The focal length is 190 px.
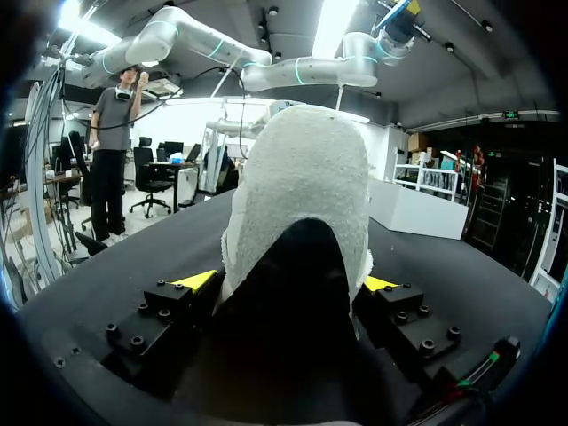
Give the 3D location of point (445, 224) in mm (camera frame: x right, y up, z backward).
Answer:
(416, -38, -357)

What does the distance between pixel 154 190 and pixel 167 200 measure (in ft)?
2.297

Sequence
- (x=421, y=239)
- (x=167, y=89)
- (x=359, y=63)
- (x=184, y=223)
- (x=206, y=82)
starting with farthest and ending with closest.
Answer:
1. (x=206, y=82)
2. (x=167, y=89)
3. (x=359, y=63)
4. (x=421, y=239)
5. (x=184, y=223)

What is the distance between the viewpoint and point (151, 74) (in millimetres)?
2675

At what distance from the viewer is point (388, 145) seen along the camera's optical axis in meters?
4.301

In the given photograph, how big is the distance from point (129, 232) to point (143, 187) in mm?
758

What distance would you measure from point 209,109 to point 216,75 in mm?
1000

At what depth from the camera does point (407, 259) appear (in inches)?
8.69

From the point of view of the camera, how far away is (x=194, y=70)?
3428 millimetres

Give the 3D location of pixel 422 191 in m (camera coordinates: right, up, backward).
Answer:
(2.992, 0.399, -3.309)

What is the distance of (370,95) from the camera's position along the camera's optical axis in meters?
4.028

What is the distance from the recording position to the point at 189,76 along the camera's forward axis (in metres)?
3.720

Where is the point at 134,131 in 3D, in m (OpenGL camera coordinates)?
(-4.615, 2.379, -3.988)

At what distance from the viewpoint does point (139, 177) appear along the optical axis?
6.453 ft

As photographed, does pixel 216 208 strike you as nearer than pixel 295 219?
No

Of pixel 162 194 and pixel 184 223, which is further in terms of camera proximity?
pixel 162 194

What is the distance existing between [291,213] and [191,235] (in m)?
0.180

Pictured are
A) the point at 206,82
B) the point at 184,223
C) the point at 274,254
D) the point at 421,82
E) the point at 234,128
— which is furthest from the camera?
the point at 206,82

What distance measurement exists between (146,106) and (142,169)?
401.3 centimetres

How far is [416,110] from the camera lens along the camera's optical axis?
3376 millimetres

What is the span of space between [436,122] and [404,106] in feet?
3.928

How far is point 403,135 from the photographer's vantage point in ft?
13.788

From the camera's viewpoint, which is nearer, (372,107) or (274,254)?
(274,254)
